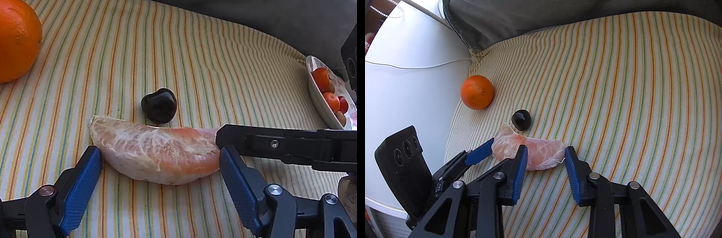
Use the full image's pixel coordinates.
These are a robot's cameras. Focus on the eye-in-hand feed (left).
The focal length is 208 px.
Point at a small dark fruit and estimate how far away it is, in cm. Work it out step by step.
Pixel: (159, 105)
Edge pixels: (144, 115), (176, 100)
Size in pixels = sqrt((176 - 144)**2 + (115 - 100)**2) = 35 px
True size ~ 2.5 cm
Distance from the camera = focal length * true size / size in pixels = 208 * 2.5 / 35 = 14.9 cm
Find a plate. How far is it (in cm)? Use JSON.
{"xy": [319, 100], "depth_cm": 23.1}
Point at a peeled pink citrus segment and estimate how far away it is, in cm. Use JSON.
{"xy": [157, 156], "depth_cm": 10.8}
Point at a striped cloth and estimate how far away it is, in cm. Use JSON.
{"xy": [97, 39], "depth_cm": 17.5}
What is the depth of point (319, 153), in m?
0.077
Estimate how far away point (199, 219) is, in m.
0.113
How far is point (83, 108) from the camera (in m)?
0.134
